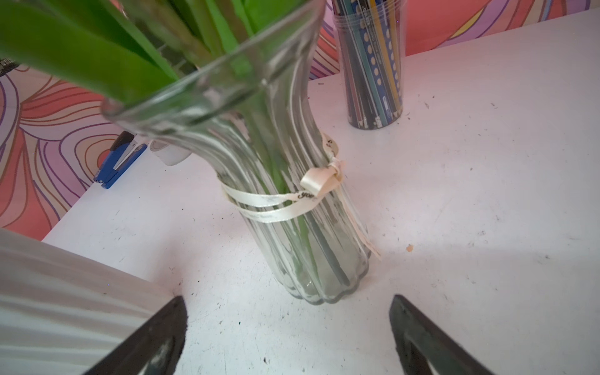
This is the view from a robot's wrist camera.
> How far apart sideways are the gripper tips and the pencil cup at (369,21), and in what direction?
Right 8.7 cm.
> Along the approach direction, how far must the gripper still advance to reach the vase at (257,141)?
2.8 cm.
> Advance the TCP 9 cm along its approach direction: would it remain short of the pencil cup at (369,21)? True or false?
True.
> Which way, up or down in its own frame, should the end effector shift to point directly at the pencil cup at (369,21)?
Up.
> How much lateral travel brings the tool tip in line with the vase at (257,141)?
Left 1.5 cm.
